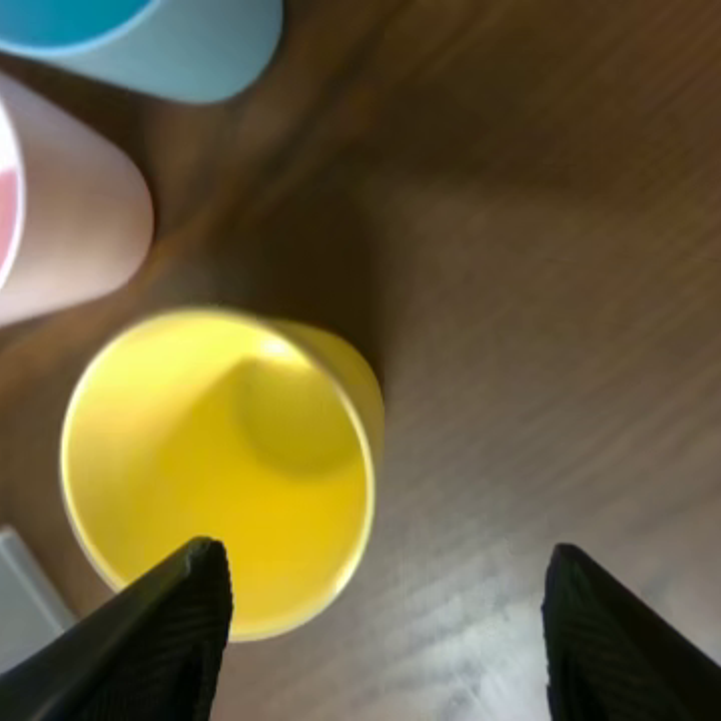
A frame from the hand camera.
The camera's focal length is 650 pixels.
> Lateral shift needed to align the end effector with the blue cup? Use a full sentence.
The horizontal offset in the image from the tool tip to the blue cup is 2.0 inches left.
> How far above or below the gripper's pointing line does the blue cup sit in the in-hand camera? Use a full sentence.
The up/down move of the end effector in its own frame that lines it up with the blue cup is 2.9 inches up.
